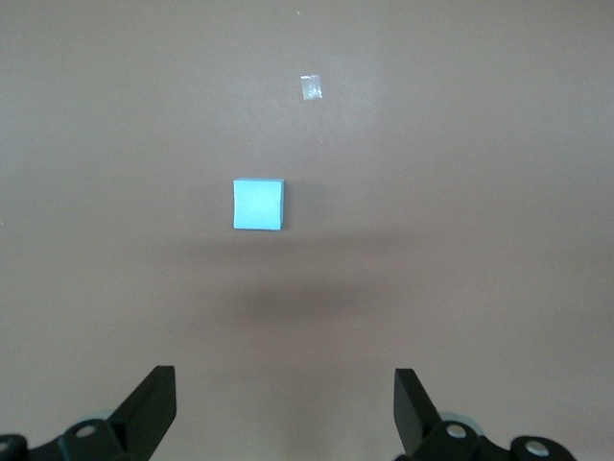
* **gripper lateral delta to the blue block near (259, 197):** 54 mm to the left.
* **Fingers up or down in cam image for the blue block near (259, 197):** Up.
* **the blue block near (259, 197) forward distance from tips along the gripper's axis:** 312 mm.
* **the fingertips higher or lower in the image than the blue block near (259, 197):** Lower.
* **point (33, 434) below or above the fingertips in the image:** Below.
